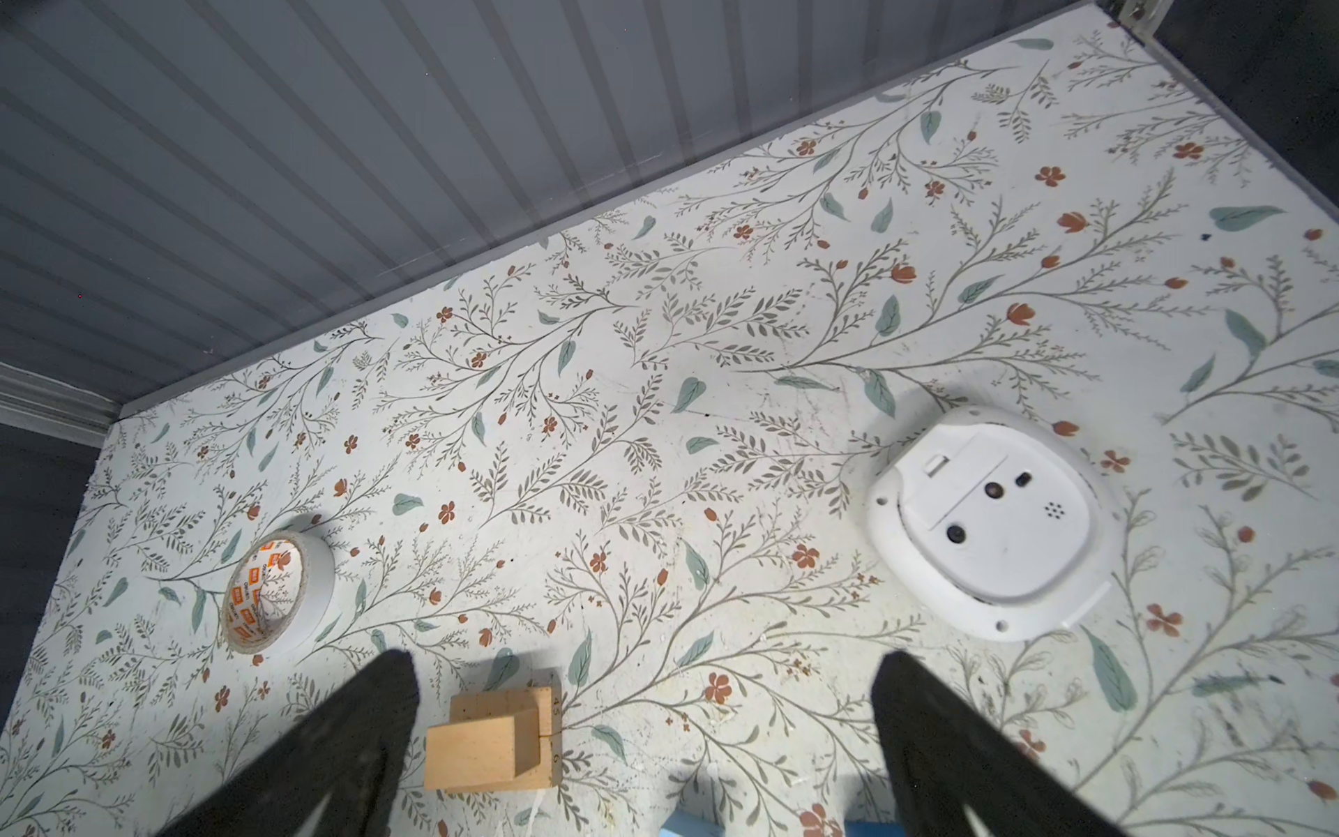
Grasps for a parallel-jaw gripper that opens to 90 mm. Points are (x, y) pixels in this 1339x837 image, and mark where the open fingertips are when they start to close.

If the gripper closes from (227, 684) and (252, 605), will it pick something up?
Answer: No

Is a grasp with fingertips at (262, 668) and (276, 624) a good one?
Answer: Yes

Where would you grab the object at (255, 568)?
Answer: [[259, 687], [282, 606]]

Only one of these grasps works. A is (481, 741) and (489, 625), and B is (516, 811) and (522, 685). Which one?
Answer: B

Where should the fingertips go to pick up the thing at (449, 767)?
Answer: [[495, 815], [501, 685]]

